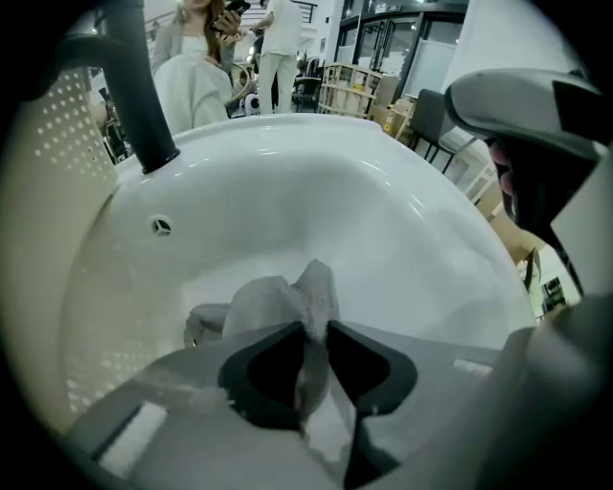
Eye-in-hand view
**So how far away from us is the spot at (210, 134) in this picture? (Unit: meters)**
In this image, the depth of the spot at (210, 134) is roughly 0.122 m.

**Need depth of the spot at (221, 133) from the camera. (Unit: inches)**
Looking through the camera, the spot at (221, 133) is about 5.0 in away.

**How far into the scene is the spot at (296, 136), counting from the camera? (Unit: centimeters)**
Relative to the camera, the spot at (296, 136) sits at a depth of 15.8 cm.

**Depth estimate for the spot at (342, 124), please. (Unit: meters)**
Measured from the camera, the spot at (342, 124) is 0.174 m away.

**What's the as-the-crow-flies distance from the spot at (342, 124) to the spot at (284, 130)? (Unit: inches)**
Going straight from the spot at (342, 124) to the spot at (284, 130) covers 3.6 in.

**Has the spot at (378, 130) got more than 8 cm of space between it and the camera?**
yes

